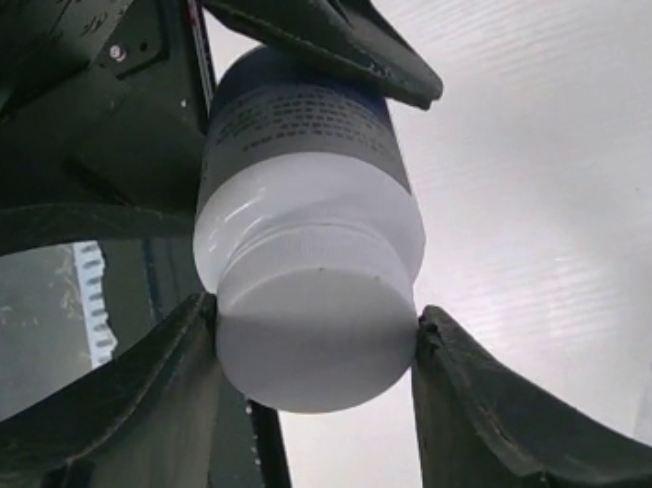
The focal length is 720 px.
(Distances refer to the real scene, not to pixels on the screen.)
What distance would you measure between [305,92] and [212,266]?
0.046 meters

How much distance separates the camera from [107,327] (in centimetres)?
48.6

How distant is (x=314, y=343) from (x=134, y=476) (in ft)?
0.176

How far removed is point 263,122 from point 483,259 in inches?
8.75

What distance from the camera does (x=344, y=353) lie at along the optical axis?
0.447ft

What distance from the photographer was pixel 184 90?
45.1 cm

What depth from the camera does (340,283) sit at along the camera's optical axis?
0.128 metres

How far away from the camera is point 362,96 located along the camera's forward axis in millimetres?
170

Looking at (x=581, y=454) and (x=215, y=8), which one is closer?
(x=581, y=454)

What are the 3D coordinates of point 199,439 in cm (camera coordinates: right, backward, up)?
(-2.2, -12.4, -3.4)

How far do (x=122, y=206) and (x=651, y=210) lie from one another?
24.3 centimetres

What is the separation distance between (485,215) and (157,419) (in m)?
0.283

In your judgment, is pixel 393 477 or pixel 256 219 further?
pixel 393 477

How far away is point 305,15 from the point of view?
14.9cm

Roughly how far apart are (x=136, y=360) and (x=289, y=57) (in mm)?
97

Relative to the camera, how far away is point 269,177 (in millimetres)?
144

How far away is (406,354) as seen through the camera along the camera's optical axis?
0.454ft

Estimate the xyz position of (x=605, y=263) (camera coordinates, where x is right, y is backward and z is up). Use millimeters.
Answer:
(128, -328, -9)

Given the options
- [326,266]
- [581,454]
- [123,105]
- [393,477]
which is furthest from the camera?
[393,477]

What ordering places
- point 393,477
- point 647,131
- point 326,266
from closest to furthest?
point 326,266 < point 647,131 < point 393,477

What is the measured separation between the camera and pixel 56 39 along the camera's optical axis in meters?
0.160

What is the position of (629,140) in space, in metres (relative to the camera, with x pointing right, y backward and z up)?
(0.137, -0.322, 0.047)
